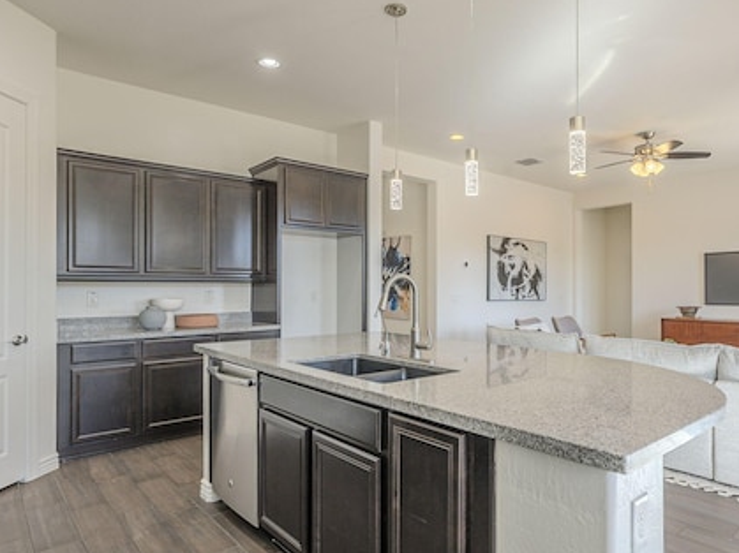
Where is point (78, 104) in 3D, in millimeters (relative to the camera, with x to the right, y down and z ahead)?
(-2290, -1381, 4386)

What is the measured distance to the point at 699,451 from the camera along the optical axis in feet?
9.43

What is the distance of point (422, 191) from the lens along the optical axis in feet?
23.1

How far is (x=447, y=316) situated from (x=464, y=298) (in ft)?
1.33

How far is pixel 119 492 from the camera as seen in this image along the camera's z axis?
3.18 metres

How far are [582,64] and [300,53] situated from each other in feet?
6.94

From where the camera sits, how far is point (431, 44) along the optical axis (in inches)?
139

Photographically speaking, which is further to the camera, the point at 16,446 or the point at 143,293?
the point at 143,293

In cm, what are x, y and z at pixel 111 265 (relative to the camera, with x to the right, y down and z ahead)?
(-194, -9, 416)

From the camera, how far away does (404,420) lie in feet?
5.15

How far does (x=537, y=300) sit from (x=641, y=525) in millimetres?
7031

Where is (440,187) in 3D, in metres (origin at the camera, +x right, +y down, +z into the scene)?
(0.98, -1.20, 6.64)

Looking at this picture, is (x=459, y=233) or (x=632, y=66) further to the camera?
(x=459, y=233)

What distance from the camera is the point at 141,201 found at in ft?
14.1

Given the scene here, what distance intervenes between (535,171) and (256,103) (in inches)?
162

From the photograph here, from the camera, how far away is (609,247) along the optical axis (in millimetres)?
9047

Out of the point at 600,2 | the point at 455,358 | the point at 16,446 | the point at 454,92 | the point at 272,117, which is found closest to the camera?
the point at 455,358

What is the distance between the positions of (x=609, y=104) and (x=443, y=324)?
345cm

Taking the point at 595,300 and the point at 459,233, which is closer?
the point at 459,233

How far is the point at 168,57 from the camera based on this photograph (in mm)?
3989

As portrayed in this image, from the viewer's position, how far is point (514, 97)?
4.39 metres

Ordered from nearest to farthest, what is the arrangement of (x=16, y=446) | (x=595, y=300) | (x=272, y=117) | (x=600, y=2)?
(x=600, y=2) < (x=16, y=446) < (x=272, y=117) < (x=595, y=300)

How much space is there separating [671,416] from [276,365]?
5.21 feet
